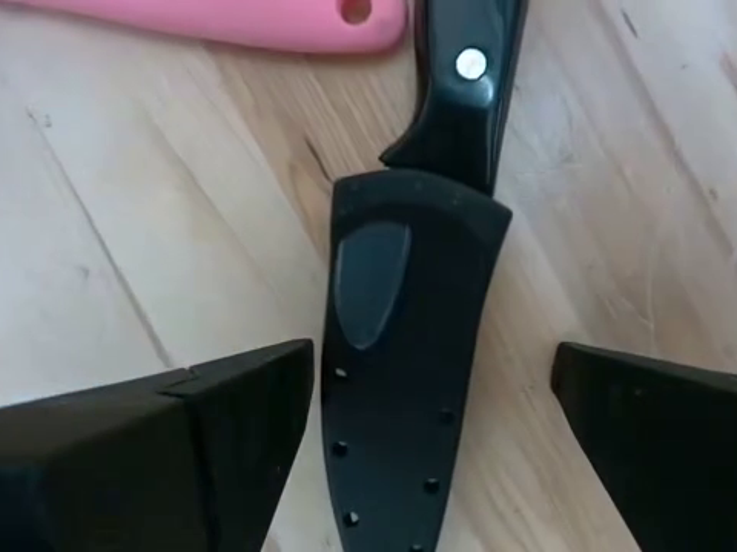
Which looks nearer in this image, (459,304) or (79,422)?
(79,422)

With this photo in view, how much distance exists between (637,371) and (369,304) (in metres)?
0.047

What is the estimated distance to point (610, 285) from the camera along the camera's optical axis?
101 millimetres

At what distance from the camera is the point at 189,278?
0.113 meters

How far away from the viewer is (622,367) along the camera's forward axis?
8.0cm

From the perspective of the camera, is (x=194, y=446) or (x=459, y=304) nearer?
(x=194, y=446)

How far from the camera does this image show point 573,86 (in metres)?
0.098

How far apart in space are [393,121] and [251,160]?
32 mm

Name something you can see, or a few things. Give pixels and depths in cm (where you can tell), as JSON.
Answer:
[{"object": "sheathed black knife", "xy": [413, 313], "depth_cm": 9.5}, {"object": "pink spatula", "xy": [244, 19]}]

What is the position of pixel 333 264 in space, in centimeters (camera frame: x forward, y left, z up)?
(9.6, 0.7, 0.2)

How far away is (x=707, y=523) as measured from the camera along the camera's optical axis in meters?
0.064

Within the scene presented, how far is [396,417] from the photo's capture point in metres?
0.098

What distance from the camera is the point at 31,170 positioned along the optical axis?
0.377 ft

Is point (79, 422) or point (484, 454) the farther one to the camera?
point (484, 454)

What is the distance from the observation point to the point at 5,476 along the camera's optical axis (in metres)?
0.038

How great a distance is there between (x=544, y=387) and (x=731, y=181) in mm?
56

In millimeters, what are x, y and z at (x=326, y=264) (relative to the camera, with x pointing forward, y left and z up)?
(108, 9, 2)

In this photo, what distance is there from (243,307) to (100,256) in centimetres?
3.5
